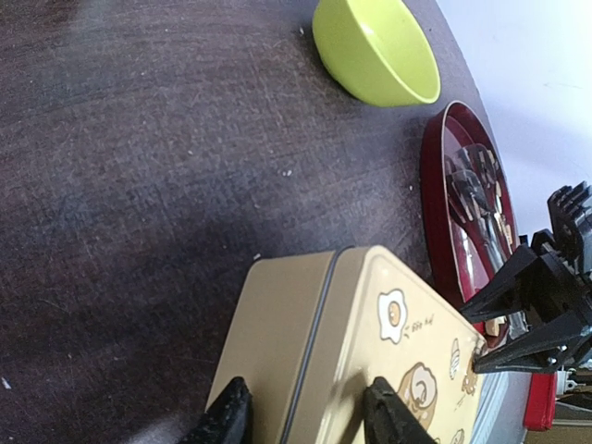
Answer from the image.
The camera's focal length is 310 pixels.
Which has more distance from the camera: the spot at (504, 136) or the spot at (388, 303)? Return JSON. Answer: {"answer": "spot at (504, 136)"}
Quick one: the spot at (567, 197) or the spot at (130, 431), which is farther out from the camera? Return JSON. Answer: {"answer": "spot at (567, 197)"}
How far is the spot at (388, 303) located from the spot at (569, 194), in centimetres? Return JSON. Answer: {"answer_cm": 12.3}
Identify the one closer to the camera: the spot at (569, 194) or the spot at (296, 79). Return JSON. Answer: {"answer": "spot at (569, 194)"}
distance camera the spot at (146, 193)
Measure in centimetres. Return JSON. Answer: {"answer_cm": 11.3}
